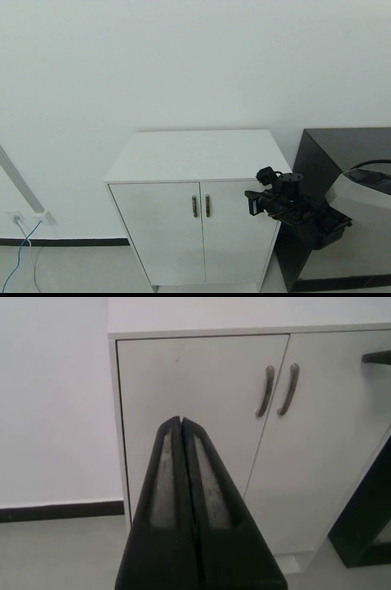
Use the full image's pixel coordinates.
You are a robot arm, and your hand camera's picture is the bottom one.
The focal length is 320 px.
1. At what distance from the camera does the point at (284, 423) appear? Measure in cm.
69.2 centimetres
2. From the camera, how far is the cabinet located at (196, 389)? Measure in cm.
58.9 centimetres
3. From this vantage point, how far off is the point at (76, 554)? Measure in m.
1.156 metres
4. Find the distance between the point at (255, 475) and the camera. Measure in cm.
79.1 centimetres
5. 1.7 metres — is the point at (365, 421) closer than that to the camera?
yes
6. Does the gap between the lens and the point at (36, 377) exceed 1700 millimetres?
no
